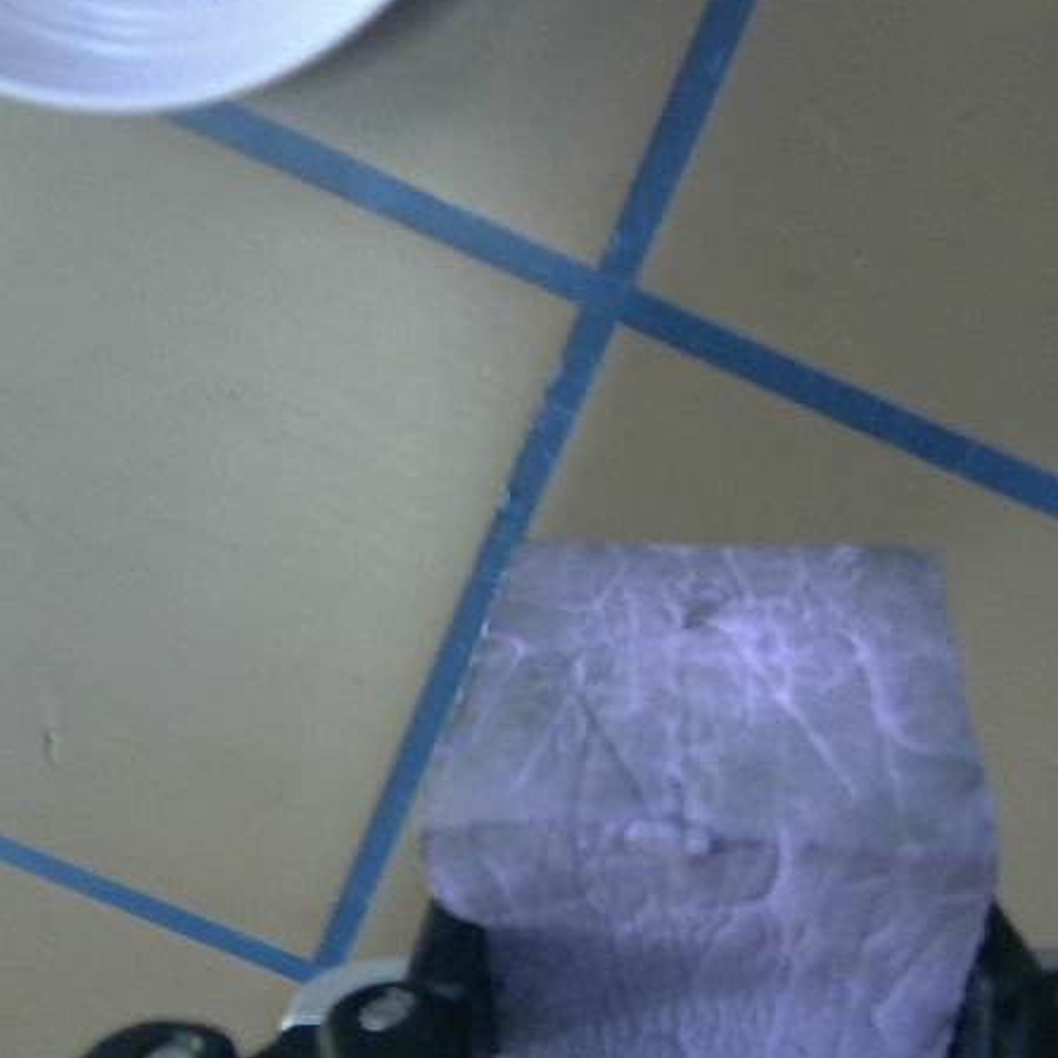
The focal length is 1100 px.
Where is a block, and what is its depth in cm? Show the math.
Pixel: (712, 826)
Edges: (425, 804), (988, 804)
Size in the image = 988 − 425 = 563 px
Real size ≈ 6.0 cm
Depth = focal length × real size / size in the image = 1100 × 6.0 / 563 = 11.7 cm
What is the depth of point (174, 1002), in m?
0.364
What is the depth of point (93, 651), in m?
0.320
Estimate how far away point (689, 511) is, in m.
0.287
